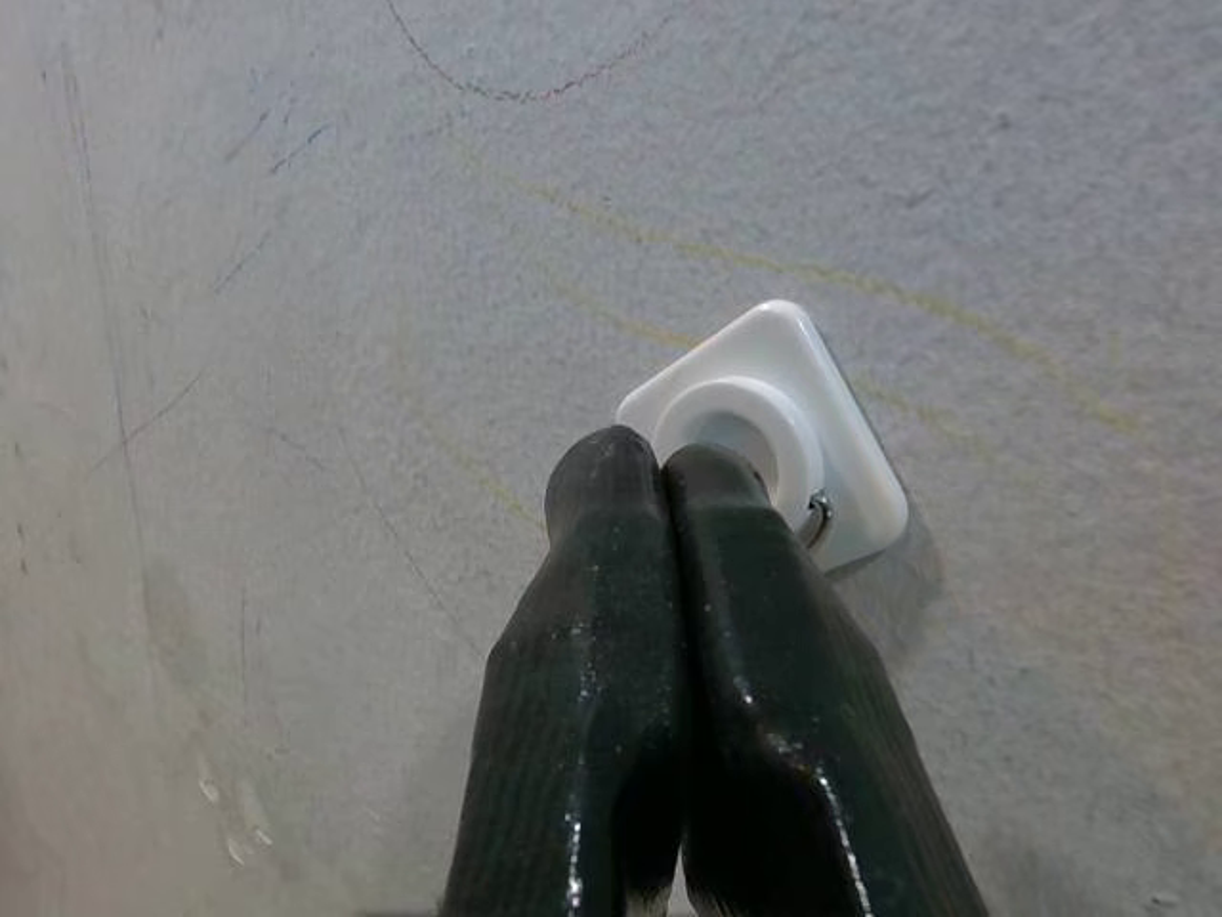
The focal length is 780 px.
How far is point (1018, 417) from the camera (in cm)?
11.2
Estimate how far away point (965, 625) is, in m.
0.121
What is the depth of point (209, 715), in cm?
32.3
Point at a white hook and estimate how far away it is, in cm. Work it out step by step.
Position in the image: (764, 413)
Opposite edges: (697, 347), (848, 564)
Span in the image = √((848 − 697)² + (564 − 347)²) = 264 px
Actual span ≈ 4.5 cm
Depth = focal length × actual span / span in the image = 780 × 4.5 / 264 = 13.3 cm
